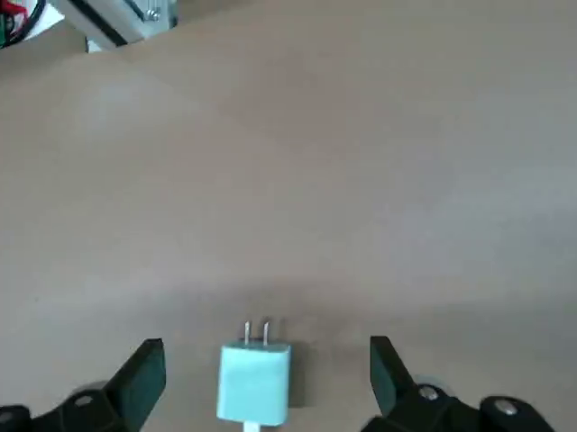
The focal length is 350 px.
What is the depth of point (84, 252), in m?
0.269
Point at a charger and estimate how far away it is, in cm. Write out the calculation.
Location: (255, 364)
Edge pixels: (219, 374), (289, 378)
Span in the image = sqrt((289 - 219)^2 + (378 - 374)^2) = 70 px
Physical span ≈ 4.3 cm
Distance = focal length * physical span / span in the image = 350 * 4.3 / 70 = 21.5 cm
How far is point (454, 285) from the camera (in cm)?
22.2
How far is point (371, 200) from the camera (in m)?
0.238
